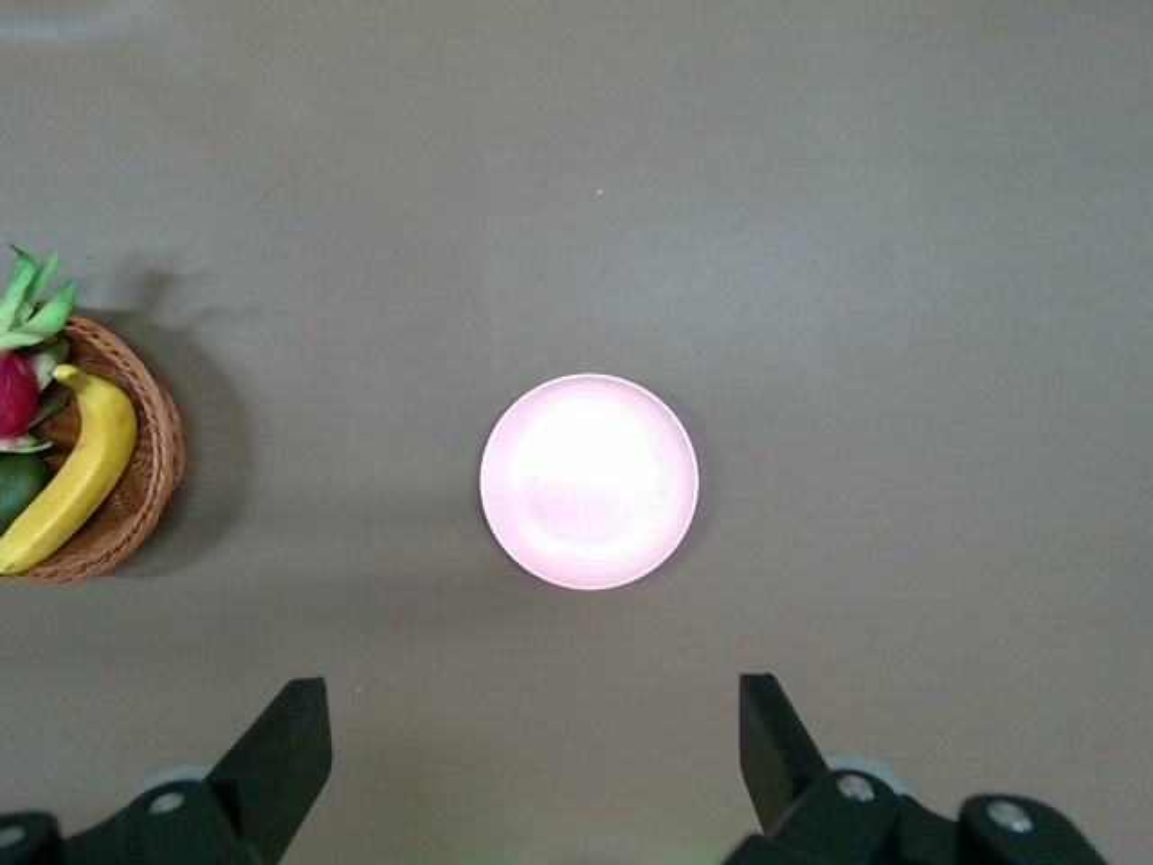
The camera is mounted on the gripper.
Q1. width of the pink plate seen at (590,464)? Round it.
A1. 8 in

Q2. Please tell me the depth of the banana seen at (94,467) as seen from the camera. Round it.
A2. 24 in

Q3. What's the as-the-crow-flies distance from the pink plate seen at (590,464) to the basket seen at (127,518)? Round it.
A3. 17 in

